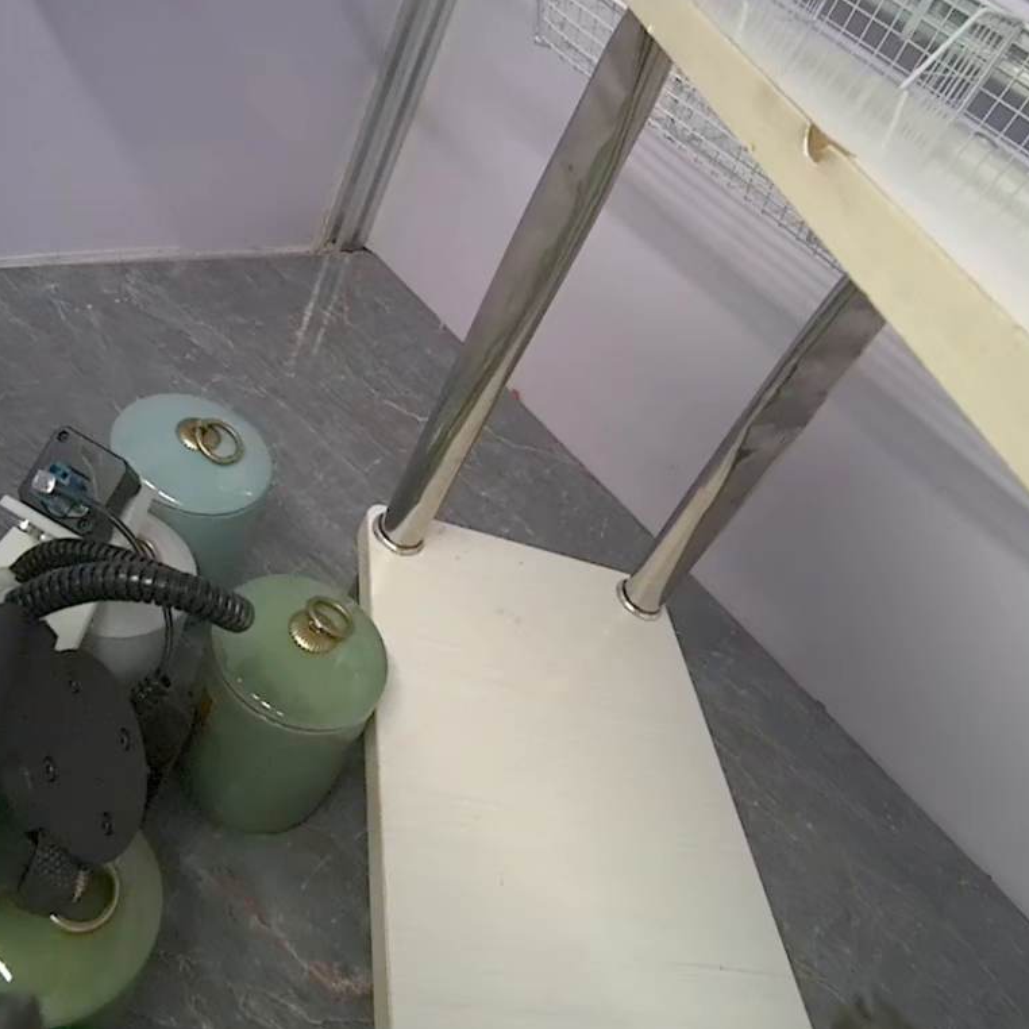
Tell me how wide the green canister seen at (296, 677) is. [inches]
2.6 in
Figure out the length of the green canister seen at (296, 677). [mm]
110 mm
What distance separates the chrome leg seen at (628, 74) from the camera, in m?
0.360 m
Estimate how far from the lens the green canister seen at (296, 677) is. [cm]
37.6 cm
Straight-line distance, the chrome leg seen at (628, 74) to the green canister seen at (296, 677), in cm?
26.2 cm
